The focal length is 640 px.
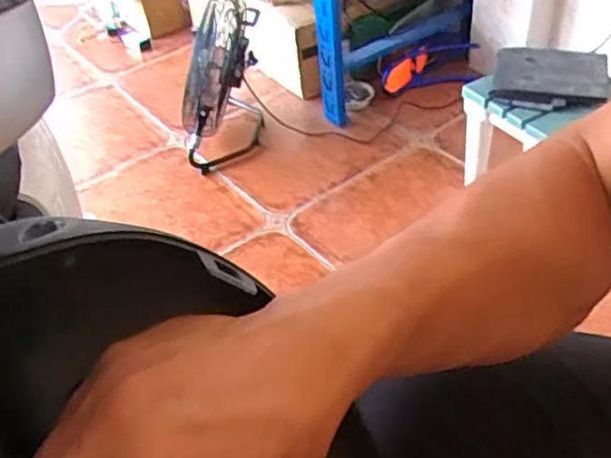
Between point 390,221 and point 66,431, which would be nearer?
point 66,431

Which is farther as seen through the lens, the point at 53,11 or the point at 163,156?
the point at 53,11

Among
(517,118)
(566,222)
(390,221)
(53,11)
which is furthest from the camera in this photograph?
(53,11)

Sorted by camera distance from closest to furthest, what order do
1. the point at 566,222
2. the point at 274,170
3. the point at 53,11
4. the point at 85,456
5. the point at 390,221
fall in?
the point at 85,456
the point at 566,222
the point at 390,221
the point at 274,170
the point at 53,11

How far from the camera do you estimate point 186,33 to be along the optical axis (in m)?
2.232

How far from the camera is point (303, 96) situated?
6.359 ft

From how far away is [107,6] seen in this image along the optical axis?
7.418 ft

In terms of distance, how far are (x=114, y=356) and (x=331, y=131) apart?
1649 mm

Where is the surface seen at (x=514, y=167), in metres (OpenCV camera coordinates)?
(0.106, -0.031, 0.326)

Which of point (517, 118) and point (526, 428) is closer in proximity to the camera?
point (526, 428)

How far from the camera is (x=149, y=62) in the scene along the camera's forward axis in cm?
215.0

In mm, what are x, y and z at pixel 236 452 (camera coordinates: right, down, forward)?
(-21, 70, 197)

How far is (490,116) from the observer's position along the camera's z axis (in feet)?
4.551

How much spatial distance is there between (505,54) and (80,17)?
160.0 cm

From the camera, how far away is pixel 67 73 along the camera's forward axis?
206.9 cm

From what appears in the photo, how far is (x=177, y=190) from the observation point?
163.7 centimetres

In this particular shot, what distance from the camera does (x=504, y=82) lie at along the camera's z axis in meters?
1.356

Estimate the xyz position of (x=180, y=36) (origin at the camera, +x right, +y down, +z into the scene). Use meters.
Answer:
(-0.427, -0.655, 2.216)

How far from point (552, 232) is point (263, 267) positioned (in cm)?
114.5

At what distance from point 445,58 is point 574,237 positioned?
175.2 cm

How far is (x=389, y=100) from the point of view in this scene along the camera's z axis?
1.921m

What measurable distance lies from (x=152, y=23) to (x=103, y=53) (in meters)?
0.196

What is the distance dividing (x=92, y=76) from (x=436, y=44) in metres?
1.089
